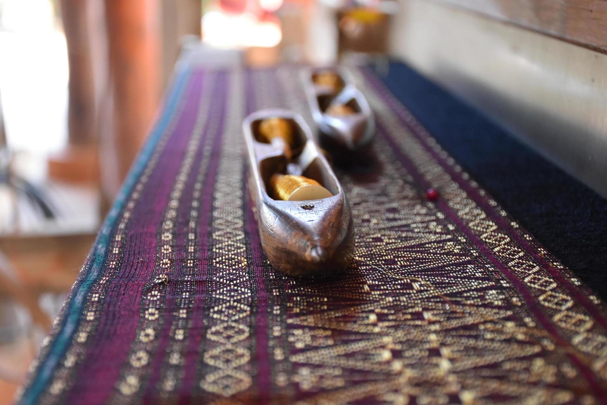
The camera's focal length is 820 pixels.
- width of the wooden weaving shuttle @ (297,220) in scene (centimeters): 4.6
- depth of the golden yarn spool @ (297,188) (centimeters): 44.2
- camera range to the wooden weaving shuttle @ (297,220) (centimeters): 41.3
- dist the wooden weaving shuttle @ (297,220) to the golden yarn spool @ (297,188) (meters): 0.033
